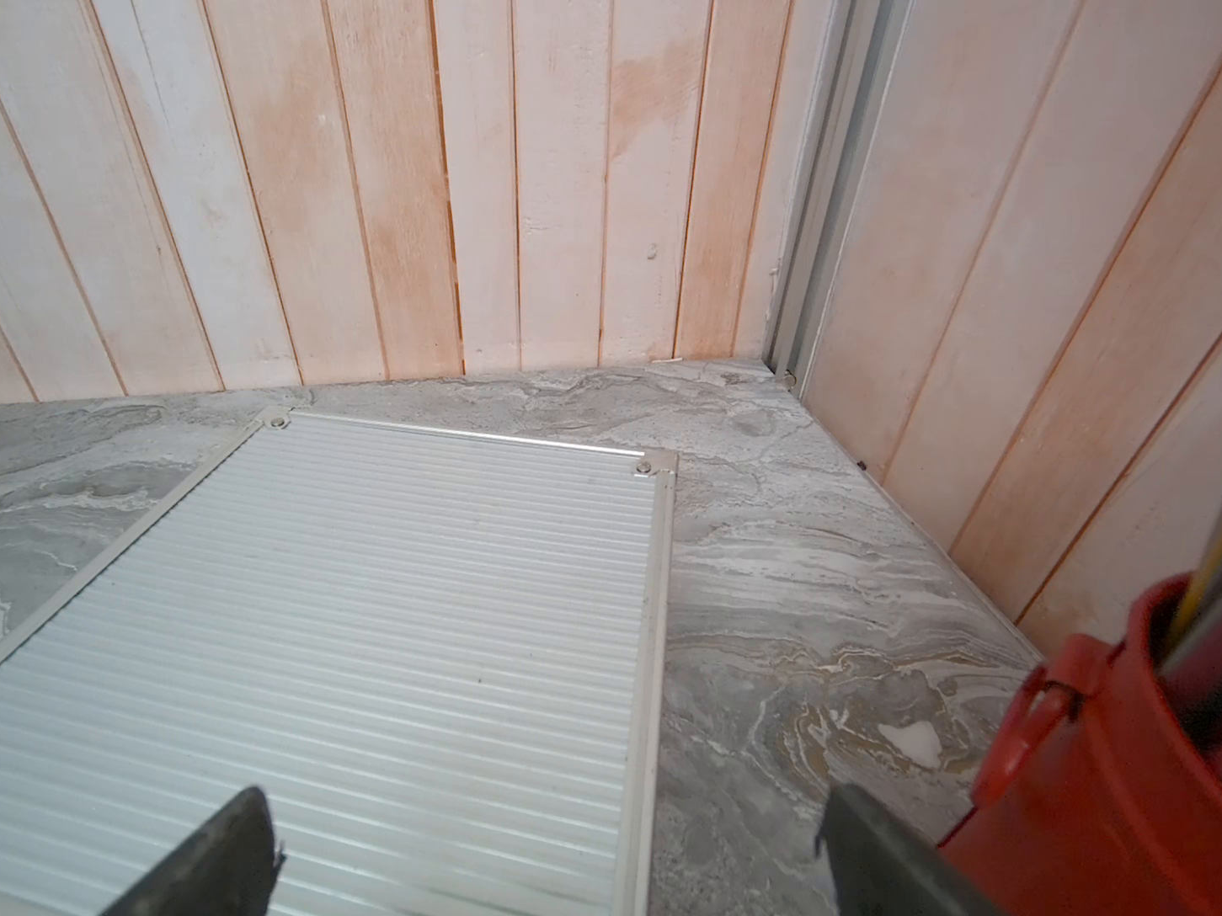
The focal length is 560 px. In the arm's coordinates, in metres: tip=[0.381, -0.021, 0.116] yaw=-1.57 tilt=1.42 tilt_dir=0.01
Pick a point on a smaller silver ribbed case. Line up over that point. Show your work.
Smaller silver ribbed case: pixel (346, 655)
Going straight down, the gripper lands: below the image
Error right in the image ≈ -0.069 m
Error up in the image ≈ 0.070 m
Image right, in the arm's axes = (cos(yaw), sin(yaw)) = (cos(-1.57), sin(-1.57)) = (0.001, -1.000)
Image up, in the arm's axes = (-sin(yaw), cos(yaw)) = (1.000, 0.001)
Move = error right · image right + error up · image up = -0.069 · (0.001, -1.000) + 0.070 · (1.000, 0.001) = (0.070, 0.069) m
Goal = tip + move = (0.381, -0.021) + (0.070, 0.069) = (0.451, 0.048) m
Length of the move = √(0.070² + 0.069²) = 0.098 m
Lined up already (within 0.02 m)? 0.098 ≥ 0.02, so no
